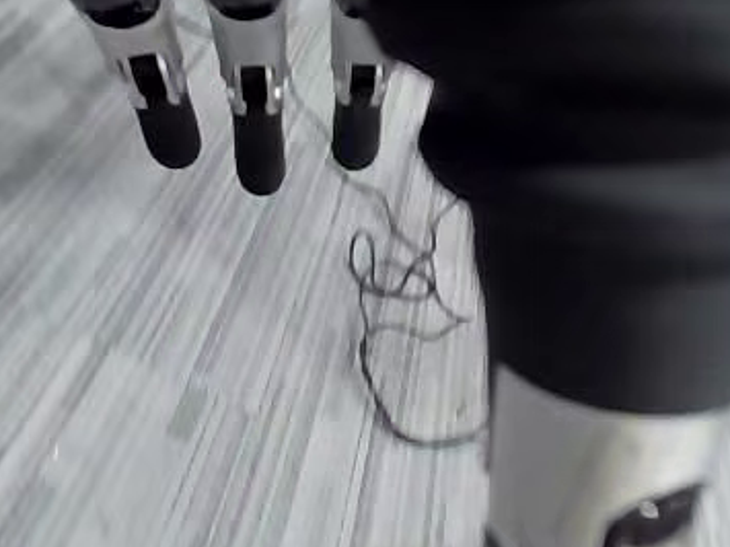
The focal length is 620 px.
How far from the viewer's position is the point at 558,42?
0.056 meters

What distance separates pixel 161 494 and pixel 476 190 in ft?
1.963

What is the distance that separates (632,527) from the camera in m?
0.071

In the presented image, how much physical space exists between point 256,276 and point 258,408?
0.168m

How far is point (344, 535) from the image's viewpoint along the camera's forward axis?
0.696m

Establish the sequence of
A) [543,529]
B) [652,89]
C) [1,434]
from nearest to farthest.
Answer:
[652,89], [543,529], [1,434]

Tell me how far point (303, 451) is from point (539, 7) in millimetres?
695

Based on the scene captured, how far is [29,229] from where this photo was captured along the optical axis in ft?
2.039

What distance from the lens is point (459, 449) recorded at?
0.881m

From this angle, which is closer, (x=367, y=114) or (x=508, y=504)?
(x=508, y=504)

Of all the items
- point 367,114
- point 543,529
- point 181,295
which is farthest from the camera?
point 181,295

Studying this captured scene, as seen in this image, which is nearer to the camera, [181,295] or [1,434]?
[1,434]

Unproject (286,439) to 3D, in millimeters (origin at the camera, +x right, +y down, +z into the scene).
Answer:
(-90, 189, 699)

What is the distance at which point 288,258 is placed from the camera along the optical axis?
0.811 meters

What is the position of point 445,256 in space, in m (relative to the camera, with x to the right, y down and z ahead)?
(0.128, -0.028, 1.018)

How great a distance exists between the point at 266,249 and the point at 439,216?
0.360m

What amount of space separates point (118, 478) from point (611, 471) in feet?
1.916

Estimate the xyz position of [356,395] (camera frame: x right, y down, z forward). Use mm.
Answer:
(-12, 157, 795)

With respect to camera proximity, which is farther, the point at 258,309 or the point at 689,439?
the point at 258,309

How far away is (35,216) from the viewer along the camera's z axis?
2.076 ft

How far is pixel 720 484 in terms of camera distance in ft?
4.024

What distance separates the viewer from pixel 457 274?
3.357 feet

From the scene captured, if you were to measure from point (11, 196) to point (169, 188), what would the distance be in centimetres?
17.9
